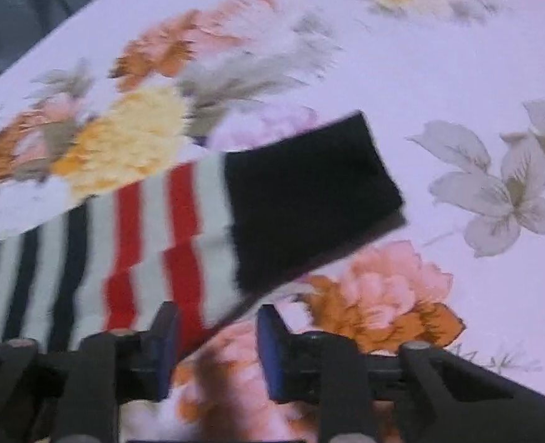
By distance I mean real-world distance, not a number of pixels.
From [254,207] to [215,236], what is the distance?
0.02m

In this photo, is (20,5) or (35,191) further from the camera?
(20,5)

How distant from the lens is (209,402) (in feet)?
0.58

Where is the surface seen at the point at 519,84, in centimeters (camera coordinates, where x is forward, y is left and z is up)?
(22.5, -13.9, 7.4)

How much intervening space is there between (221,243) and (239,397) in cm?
7.3

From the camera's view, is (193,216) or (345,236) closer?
(345,236)

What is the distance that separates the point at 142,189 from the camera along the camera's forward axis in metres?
0.25

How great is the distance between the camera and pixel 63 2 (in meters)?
1.33

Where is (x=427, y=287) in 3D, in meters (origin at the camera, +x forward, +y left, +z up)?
(0.177, -0.062, -0.026)

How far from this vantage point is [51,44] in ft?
1.73

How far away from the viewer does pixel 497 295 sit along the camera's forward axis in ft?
0.54

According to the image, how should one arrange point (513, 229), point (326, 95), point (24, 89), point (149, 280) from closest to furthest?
point (513, 229) → point (149, 280) → point (326, 95) → point (24, 89)

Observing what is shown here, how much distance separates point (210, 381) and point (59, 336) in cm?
8.4

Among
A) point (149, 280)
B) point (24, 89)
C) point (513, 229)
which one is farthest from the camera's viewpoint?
point (24, 89)

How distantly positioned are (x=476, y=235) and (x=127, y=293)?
161mm

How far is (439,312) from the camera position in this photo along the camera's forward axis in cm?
16.8

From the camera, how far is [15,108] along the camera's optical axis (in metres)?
0.43

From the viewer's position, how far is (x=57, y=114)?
37.2cm

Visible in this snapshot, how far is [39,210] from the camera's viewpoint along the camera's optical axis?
28.3 cm

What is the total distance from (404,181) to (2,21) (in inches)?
60.59

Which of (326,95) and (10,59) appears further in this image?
(10,59)

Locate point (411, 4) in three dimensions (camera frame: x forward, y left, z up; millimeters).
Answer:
(313, -108, 162)

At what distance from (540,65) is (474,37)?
5.2 cm
